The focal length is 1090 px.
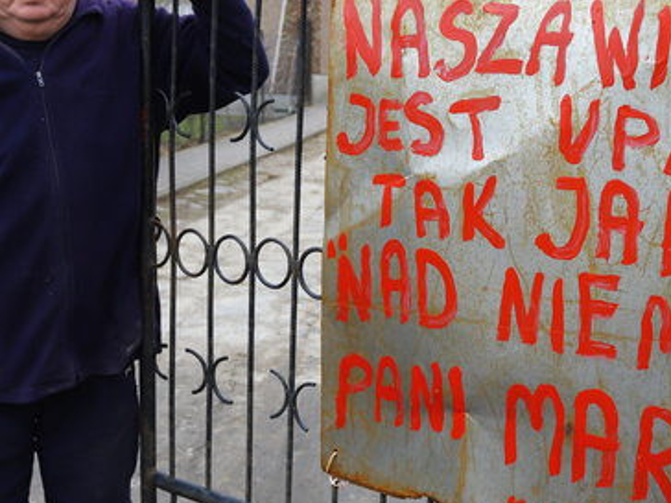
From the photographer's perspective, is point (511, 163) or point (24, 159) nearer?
point (511, 163)

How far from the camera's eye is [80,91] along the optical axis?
103 inches

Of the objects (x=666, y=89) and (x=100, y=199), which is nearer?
(x=666, y=89)

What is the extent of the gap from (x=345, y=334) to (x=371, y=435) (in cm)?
24

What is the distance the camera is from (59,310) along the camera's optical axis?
259cm

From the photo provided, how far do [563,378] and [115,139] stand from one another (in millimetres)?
1228

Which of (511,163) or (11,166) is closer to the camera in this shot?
(511,163)

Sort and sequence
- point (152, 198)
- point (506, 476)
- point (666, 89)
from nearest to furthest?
point (666, 89)
point (506, 476)
point (152, 198)

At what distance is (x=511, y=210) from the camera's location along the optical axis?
7.00 ft

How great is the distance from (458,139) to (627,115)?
1.22ft

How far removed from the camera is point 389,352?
2.39 m

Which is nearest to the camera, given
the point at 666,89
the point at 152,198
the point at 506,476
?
the point at 666,89

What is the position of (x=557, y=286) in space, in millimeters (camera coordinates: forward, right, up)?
(2099, 436, -69)

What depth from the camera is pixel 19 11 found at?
255cm

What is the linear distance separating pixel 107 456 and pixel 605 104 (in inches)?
61.2

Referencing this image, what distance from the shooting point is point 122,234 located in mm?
2728

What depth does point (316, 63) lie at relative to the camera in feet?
67.9

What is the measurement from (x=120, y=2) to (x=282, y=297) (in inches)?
180

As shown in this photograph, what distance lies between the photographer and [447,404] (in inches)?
91.2

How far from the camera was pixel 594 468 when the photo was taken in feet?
6.93

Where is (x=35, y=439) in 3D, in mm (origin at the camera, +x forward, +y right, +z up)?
(2792, -743, -472)

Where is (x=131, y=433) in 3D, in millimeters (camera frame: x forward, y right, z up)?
(2867, -523, -474)

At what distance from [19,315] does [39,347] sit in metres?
0.08
